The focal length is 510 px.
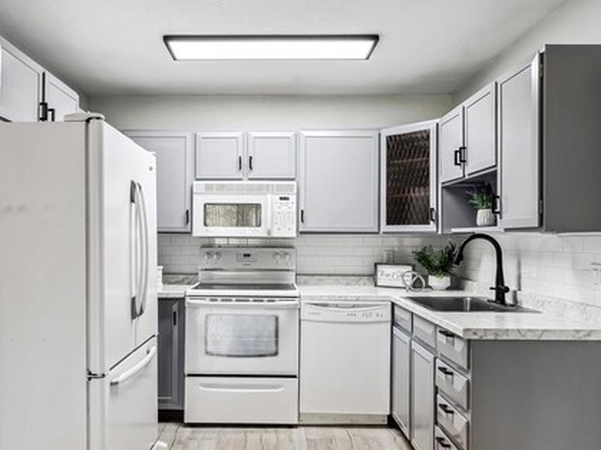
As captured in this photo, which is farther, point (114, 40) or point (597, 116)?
point (114, 40)

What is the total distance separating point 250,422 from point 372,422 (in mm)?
848

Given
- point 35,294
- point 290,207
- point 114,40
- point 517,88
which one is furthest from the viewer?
point 290,207

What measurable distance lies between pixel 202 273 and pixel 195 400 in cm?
106

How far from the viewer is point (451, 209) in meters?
3.52

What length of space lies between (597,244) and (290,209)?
6.69 ft

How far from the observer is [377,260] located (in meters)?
4.25

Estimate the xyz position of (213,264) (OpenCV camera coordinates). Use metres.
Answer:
(-0.72, 0.32, 4.08)

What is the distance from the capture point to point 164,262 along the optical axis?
4.16 metres

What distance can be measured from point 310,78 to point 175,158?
3.90 feet

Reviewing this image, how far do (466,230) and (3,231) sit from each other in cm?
255

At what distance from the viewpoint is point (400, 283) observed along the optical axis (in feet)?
13.1

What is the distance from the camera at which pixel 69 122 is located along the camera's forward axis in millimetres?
2079

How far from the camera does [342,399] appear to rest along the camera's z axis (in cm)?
348

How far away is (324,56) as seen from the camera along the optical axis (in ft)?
10.8

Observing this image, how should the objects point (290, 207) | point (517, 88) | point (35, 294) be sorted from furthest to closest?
point (290, 207) > point (517, 88) > point (35, 294)

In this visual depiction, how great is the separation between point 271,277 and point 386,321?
41.0 inches

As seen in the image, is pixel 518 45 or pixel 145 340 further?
pixel 518 45

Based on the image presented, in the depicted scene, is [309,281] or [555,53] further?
[309,281]

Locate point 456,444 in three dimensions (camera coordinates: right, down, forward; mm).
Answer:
(700, 993, 2289)

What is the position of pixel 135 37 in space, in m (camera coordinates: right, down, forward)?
(-0.98, -1.10, 2.99)

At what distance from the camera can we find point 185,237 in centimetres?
418

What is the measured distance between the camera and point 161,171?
391cm
